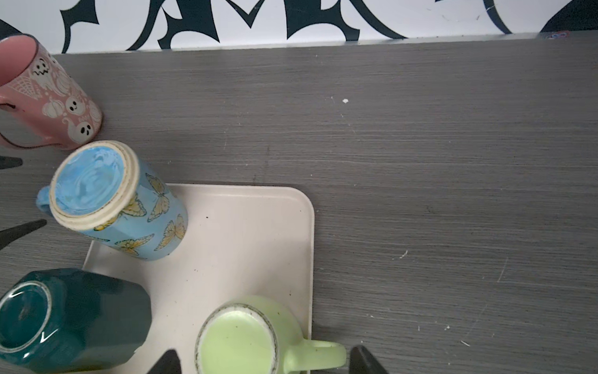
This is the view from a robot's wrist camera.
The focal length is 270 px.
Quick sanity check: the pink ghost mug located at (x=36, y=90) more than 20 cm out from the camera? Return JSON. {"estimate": true}
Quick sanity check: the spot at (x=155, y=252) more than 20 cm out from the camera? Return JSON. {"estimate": true}
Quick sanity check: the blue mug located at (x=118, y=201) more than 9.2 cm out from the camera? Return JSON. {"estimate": true}
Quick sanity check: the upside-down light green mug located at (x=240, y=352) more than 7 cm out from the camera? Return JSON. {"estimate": true}
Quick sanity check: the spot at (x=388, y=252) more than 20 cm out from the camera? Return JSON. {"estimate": true}
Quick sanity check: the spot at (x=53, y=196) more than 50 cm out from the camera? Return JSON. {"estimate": false}
